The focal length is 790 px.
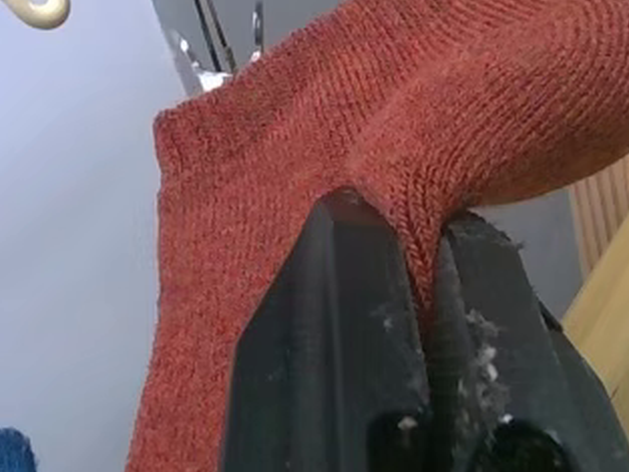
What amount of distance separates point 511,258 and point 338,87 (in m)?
0.05

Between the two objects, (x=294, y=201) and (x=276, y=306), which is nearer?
(x=276, y=306)

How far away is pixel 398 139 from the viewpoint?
0.303ft

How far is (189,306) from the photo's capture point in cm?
12.6

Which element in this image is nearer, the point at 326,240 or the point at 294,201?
the point at 326,240

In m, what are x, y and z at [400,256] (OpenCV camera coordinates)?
(0.008, 0.002, 0.079)

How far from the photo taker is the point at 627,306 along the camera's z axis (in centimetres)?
51.3

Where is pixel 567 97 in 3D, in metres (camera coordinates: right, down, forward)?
(0.030, -0.016, 0.091)

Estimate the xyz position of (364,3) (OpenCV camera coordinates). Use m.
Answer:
(0.008, -0.039, 0.129)

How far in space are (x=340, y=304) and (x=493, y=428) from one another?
16 millimetres

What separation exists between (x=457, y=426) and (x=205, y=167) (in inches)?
3.24

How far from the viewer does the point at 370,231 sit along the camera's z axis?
0.08m

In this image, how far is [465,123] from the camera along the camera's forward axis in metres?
0.09

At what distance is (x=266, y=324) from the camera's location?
0.238ft

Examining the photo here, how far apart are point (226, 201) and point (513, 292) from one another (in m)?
0.07

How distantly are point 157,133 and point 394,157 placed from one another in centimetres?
6.6

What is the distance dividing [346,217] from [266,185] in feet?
0.16

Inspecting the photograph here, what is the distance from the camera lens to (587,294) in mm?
537

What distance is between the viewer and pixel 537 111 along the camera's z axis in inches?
3.58

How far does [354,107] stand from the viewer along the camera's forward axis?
0.12 metres
